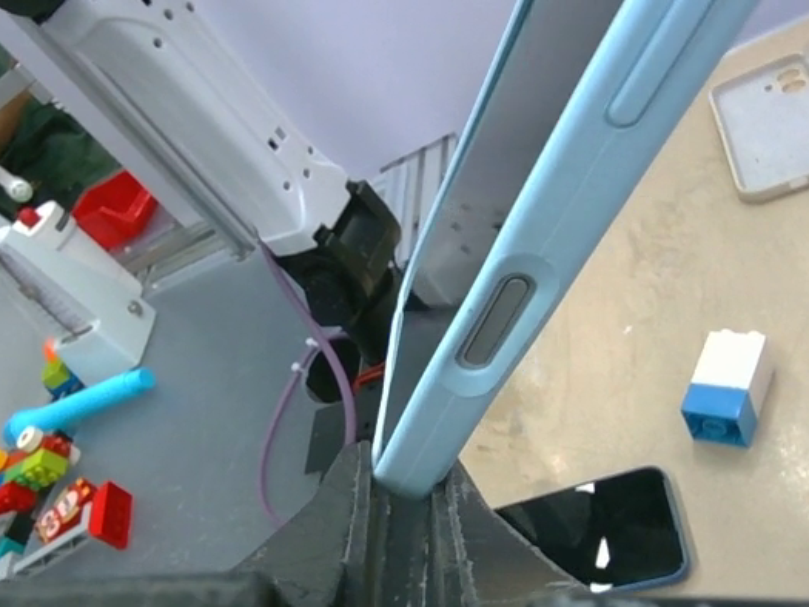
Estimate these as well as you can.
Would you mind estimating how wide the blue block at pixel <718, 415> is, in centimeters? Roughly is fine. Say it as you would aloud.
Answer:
four centimetres
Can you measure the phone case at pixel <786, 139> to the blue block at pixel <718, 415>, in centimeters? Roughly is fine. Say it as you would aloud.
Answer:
twenty-six centimetres
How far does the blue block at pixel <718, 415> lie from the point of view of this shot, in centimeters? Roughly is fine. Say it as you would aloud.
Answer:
thirty-six centimetres
